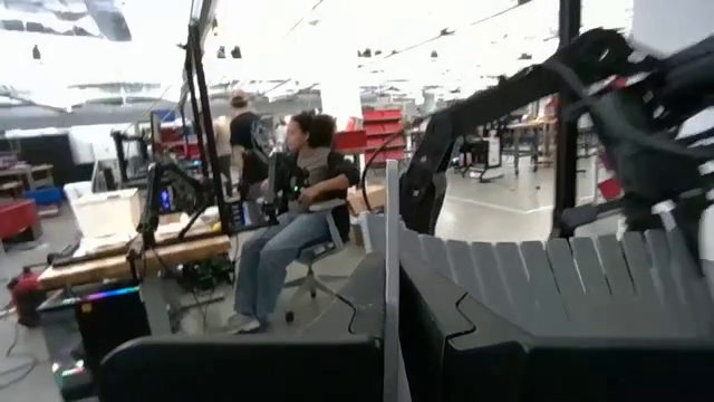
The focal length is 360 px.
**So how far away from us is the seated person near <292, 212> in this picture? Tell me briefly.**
Estimated at 220.2 cm.

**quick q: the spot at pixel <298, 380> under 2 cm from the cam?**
No

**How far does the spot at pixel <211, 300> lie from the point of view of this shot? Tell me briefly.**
About 264.2 cm.

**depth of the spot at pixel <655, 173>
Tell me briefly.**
Approximately 34.1 cm.

